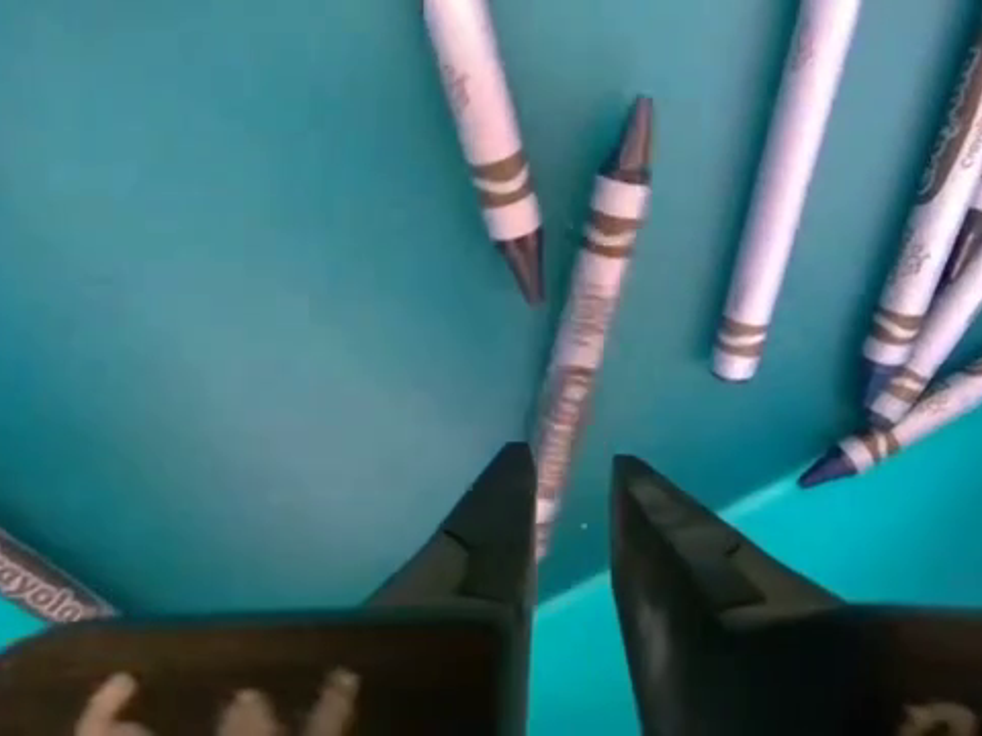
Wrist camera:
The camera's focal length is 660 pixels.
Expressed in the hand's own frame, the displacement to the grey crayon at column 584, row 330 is 0.002 m right, 0.023 m up and 0.011 m forward.
